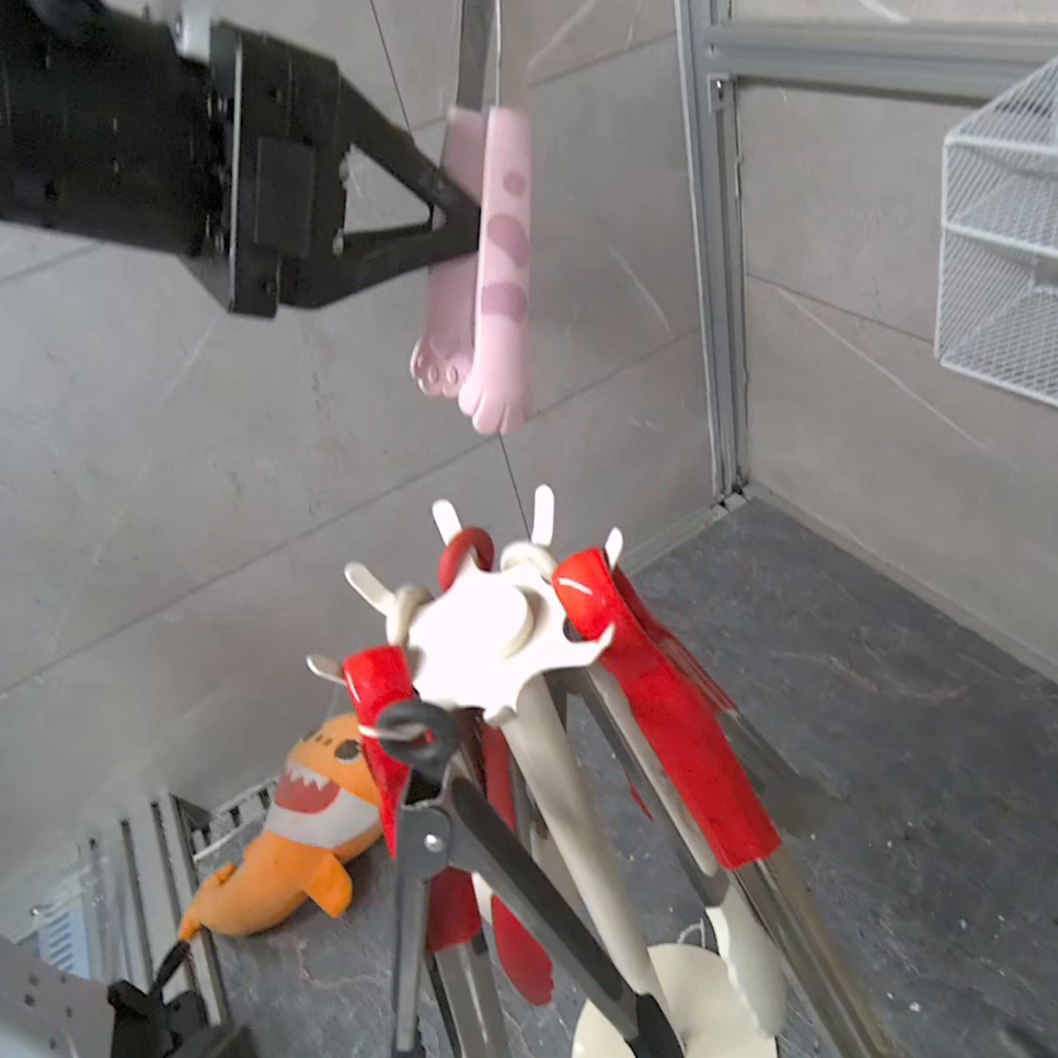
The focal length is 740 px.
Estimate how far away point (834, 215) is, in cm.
64.7
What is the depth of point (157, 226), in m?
0.21
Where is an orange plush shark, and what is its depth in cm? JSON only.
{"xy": [324, 808], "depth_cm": 59.1}
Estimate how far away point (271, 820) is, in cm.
59.6
